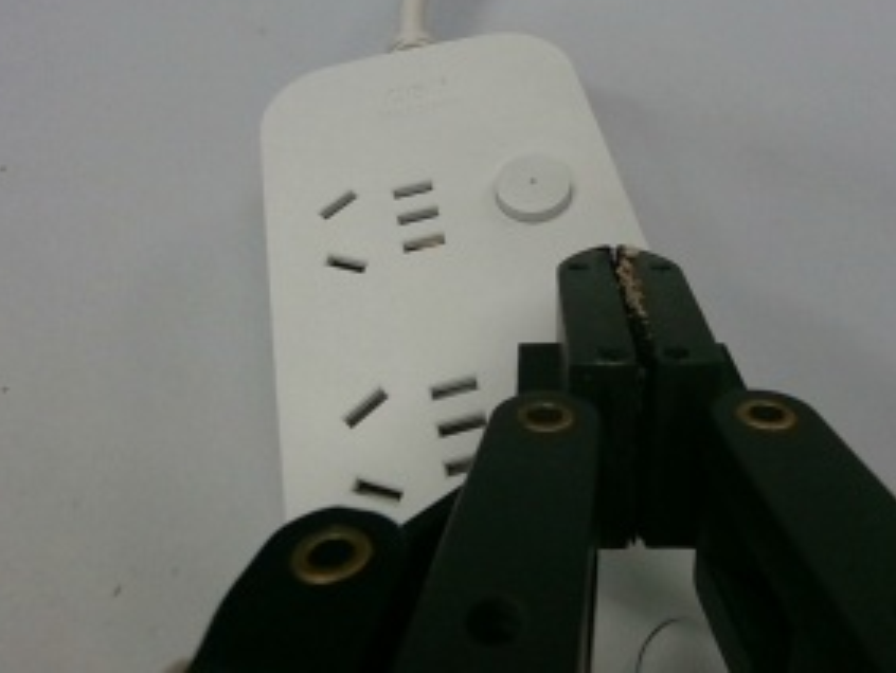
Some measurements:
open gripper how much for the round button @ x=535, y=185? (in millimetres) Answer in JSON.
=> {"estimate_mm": 14}
